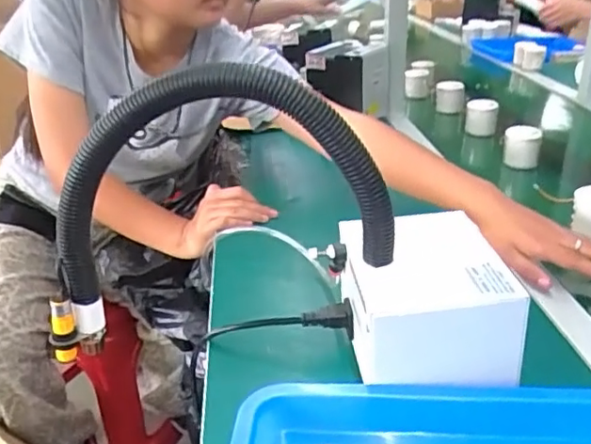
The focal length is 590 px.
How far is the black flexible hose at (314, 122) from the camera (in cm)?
50.6
